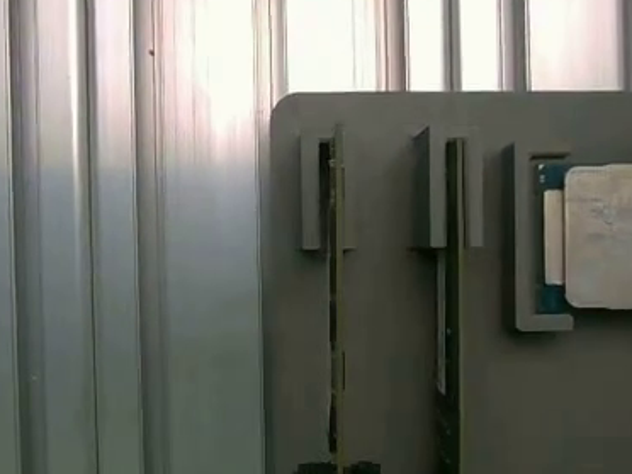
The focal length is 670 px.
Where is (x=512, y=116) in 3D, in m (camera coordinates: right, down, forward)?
(0.062, -0.038, 0.215)

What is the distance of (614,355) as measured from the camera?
21.4cm

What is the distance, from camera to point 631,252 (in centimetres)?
20.1

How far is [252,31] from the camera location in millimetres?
220

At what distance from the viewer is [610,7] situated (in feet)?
0.73

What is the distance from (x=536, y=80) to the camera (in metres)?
0.22

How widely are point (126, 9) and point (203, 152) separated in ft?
0.17

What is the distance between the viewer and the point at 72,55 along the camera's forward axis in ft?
0.71

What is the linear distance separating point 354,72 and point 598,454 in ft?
0.48

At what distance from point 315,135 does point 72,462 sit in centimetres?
13.1

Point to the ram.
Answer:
(335, 274)

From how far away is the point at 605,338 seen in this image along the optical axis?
21.4 cm

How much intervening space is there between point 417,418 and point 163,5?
0.512ft

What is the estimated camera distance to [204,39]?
0.22 m

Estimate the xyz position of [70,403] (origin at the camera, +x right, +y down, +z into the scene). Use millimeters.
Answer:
(-80, 54, 214)
